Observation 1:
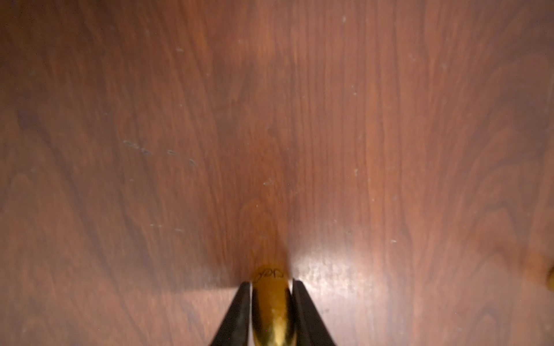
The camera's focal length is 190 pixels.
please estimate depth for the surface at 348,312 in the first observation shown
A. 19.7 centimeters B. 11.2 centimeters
B
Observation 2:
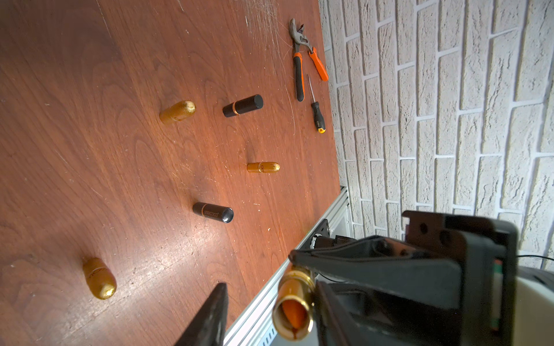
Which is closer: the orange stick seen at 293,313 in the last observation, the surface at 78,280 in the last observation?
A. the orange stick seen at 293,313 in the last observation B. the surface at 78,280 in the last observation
A
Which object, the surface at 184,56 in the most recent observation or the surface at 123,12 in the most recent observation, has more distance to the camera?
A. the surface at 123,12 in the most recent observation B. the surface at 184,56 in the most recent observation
B
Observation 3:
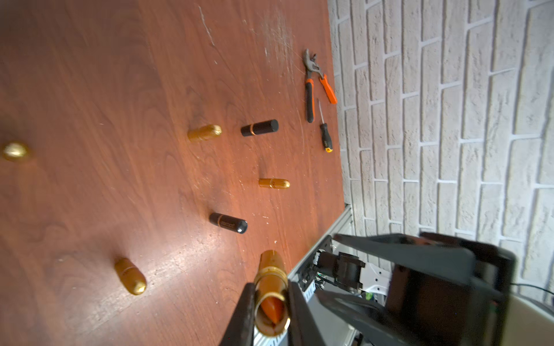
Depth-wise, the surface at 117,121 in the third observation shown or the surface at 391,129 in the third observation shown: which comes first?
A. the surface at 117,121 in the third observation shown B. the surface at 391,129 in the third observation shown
A
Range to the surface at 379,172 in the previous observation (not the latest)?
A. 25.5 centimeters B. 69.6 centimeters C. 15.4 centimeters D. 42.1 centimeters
B
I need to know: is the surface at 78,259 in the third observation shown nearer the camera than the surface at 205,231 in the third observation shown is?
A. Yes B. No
A
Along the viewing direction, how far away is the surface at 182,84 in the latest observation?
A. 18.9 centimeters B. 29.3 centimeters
B
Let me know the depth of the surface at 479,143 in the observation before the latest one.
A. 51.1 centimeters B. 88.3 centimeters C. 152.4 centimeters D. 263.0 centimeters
A
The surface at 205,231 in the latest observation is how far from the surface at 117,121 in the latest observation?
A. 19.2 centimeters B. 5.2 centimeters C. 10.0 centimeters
A
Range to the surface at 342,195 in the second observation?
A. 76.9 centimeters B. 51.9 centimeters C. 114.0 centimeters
A
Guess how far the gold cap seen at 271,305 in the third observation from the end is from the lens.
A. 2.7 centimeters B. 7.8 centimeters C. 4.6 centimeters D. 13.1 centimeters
B
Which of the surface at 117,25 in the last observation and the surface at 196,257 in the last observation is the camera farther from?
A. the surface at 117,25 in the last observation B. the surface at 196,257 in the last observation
B
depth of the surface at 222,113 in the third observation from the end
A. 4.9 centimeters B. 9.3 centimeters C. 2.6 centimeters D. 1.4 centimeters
B
